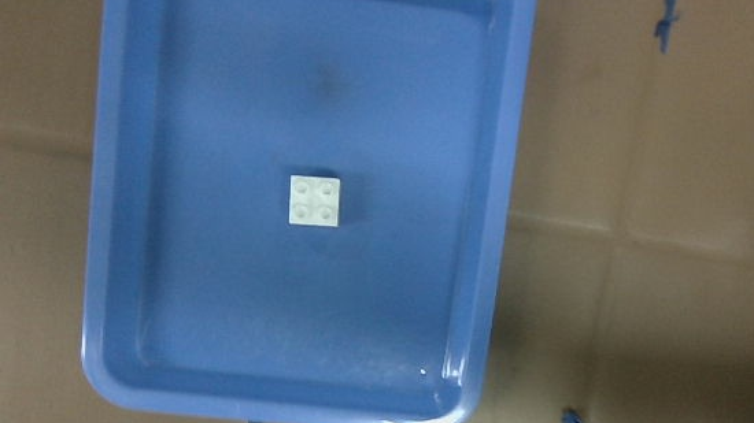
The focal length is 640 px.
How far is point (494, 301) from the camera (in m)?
0.43
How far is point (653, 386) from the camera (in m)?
0.48
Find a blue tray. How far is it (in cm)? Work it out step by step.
Pixel: (251, 77)
Edges: (94, 174), (506, 203)
Size in pixels = √((506 − 94)² + (203 − 174)²) = 413 px
True size ≈ 26.3 cm
Depth = focal length × true size / size in pixels = 640 × 26.3 / 413 = 40.8 cm
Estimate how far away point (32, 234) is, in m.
0.43
